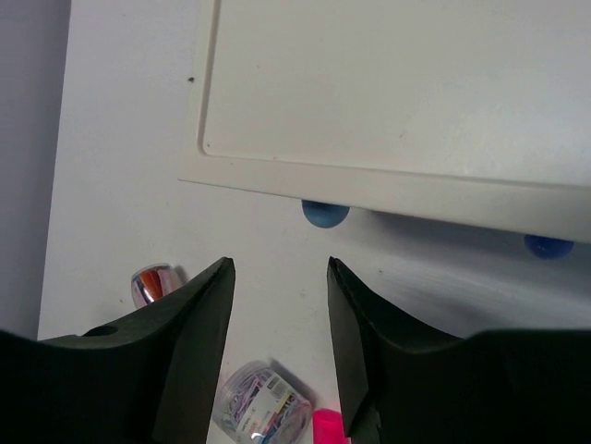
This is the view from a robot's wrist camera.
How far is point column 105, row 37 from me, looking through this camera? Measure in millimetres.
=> 497 millimetres
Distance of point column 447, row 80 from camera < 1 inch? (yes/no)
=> No
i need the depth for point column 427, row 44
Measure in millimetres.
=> 82 millimetres
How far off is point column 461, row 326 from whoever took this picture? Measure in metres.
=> 0.224 metres
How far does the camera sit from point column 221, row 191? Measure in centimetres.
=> 35.3 centimetres
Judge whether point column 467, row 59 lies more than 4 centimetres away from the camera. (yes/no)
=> Yes
